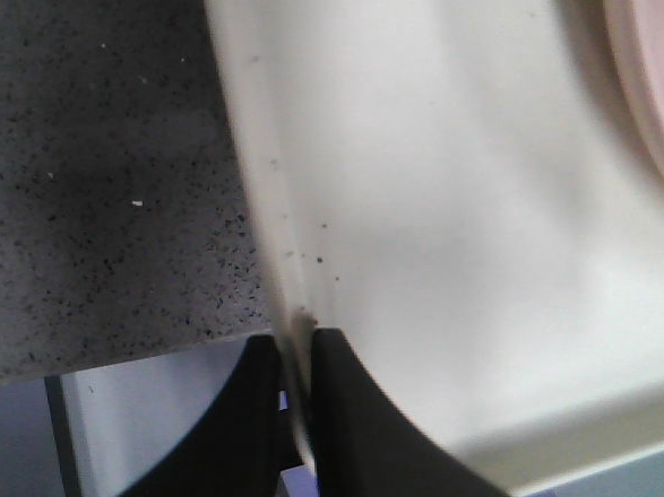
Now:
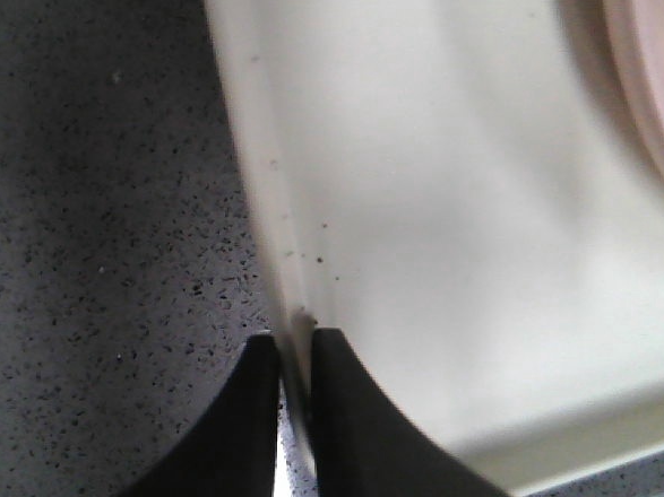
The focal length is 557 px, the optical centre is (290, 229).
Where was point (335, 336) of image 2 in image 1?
on the gripper
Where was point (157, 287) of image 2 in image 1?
[132, 15]
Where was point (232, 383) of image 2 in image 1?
on the gripper
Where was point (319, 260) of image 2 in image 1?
moved
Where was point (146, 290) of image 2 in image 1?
[120, 18]
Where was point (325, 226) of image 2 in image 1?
moved
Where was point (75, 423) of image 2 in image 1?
[46, 149]
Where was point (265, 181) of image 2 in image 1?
moved
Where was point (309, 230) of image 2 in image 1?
moved
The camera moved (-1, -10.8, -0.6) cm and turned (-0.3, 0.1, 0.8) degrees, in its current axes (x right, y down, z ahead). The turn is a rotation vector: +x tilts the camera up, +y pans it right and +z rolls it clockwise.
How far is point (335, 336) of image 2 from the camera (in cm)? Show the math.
Same point in image 1: it moves with the camera, so can't triangulate
Estimated depth ≈ 11.2 cm
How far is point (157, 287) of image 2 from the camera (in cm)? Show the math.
Same point in image 1: (132, 15)
Lens distortion: small
Without the rotation = (132, 15) rotated by (0.3, -0.1, -0.8) degrees = (128, 14)
Disparity in y = 14 − 287 = -273 px
Pixels from centre = 14 − 229 = -215 px
Depth = (focal length × move down − pixels from centre × move ahead) / disparity = (557 × (-10.8) − (-215) × (-0.6)) / (-273) = (-6015.6 − 129) / (-273) = -6144.6 / (-273) = 22.5 cm
